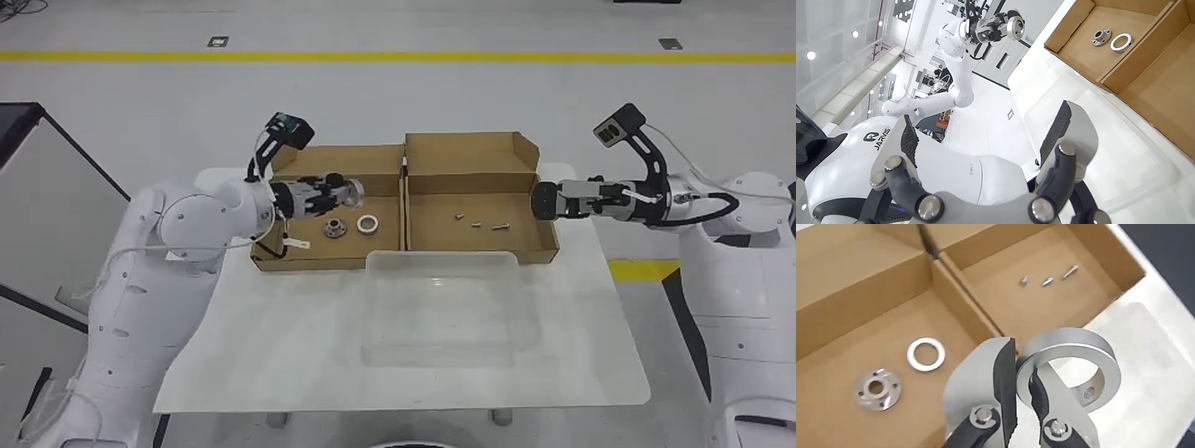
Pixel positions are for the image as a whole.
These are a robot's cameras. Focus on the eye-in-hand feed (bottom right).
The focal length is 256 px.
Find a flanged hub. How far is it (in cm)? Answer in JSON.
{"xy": [877, 393], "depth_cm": 33.5}
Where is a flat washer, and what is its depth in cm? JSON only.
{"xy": [927, 354], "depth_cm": 37.5}
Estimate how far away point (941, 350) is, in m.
0.371
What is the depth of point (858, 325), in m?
0.356
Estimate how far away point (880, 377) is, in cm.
32.9
